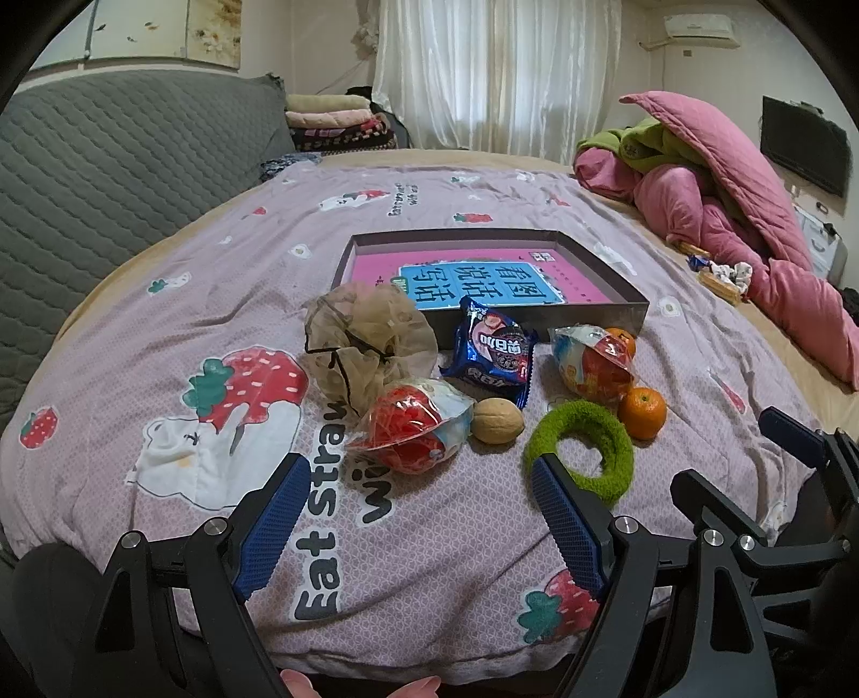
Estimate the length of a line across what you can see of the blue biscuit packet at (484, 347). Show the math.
Actual size ≈ 6.0 cm
Edges: (455, 335), (531, 368)
Size in the image = √((531 - 455)² + (368 - 335)²) = 83 px
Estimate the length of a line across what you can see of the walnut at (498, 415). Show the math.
Actual size ≈ 2.9 cm
Edges: (498, 398), (498, 445)
Size in the image = 445 - 398 = 47 px
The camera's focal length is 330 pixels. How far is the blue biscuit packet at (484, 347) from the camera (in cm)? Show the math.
Distance from the camera = focal length · actual size / size in the image = 330 · 6.0 / 83 = 23.9 cm
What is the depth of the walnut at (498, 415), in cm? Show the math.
Distance from the camera = focal length · actual size / size in the image = 330 · 2.9 / 47 = 20.4 cm
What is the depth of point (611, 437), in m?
0.184
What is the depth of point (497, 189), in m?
0.718
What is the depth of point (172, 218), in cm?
62.5
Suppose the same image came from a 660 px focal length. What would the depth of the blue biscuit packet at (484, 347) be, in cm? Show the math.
Distance from the camera = focal length · actual size / size in the image = 660 · 6.0 / 83 = 47.7 cm
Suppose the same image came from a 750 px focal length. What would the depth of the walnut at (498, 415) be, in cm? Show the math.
Distance from the camera = focal length · actual size / size in the image = 750 · 2.9 / 47 = 46.3 cm
